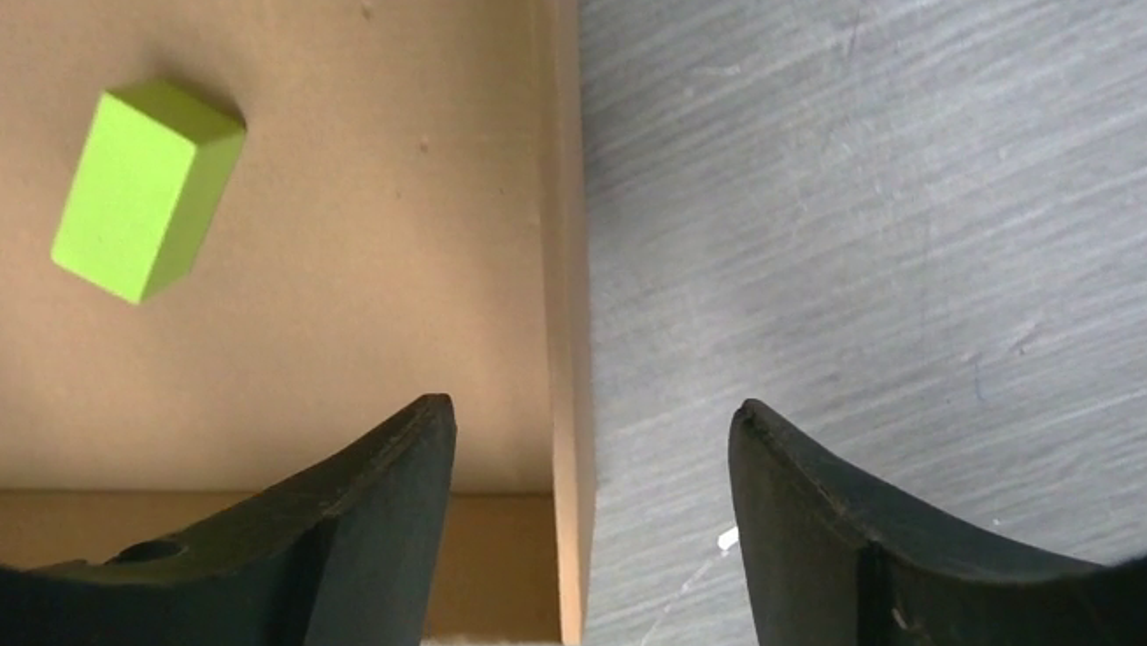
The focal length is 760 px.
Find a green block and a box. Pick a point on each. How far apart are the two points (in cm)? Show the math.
Green block: at (163, 146), depth ≈ 18.1 cm
Box: at (81, 418), depth ≈ 24.5 cm
Difference in the image plane ≈ 9.7 cm
Depth difference = 24.5 − 18.1 = 6.4 cm
Straight-line distance = √(difference in the image plane² + depth difference²) = √(9.7² + 6.4²) = 11.6 cm
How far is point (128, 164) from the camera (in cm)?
18.3
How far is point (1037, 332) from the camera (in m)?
0.219
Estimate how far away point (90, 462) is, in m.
0.252
